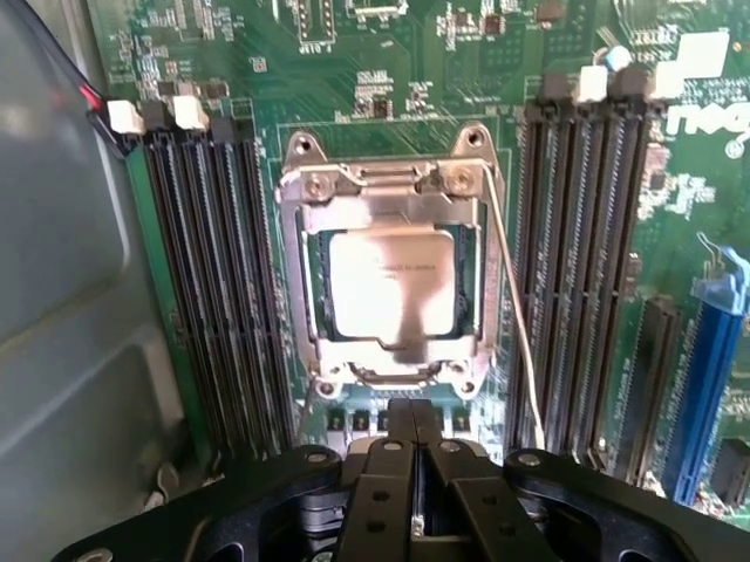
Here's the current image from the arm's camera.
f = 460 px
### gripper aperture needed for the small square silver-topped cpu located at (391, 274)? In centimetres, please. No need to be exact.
4cm

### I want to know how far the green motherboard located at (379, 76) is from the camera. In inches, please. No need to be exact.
6in

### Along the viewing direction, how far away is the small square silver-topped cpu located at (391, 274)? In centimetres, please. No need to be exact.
16cm

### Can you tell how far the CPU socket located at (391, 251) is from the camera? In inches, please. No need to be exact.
6in

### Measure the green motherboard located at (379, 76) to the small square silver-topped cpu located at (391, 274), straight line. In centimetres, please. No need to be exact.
6cm

